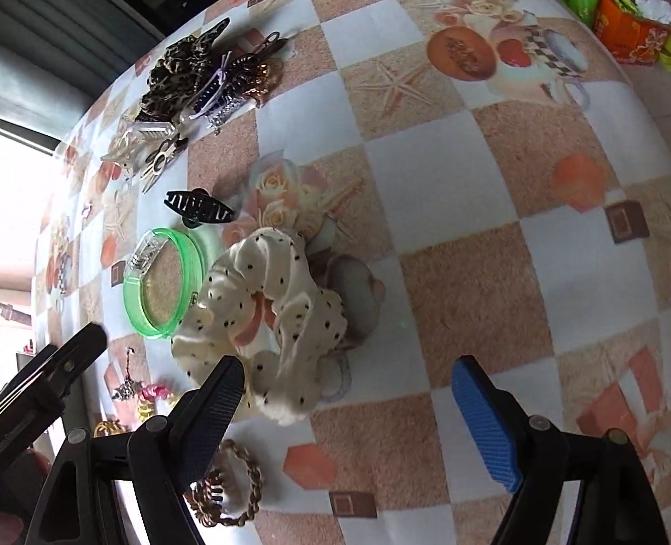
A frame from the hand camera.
**What is the depth value of the spot at pixel [106, 258]?**
0.232 m

**Of the two, the spot at pixel [453, 318] and the spot at pixel [201, 280], which is closest to the camera?**
the spot at pixel [453, 318]

**Depth ordering question: the spot at pixel [410, 517] in front of the spot at pixel [379, 41] relative to the camera? (yes/no)**
yes

**Quick one: depth of the spot at pixel [481, 512]?**
0.111 m

**Distance of the spot at pixel [185, 152] from the lens?**
0.212 m

**Estimate, in the real 3D scene, the distance from the spot at pixel [201, 280] to the spot at pixel [481, 512].**
0.212 m

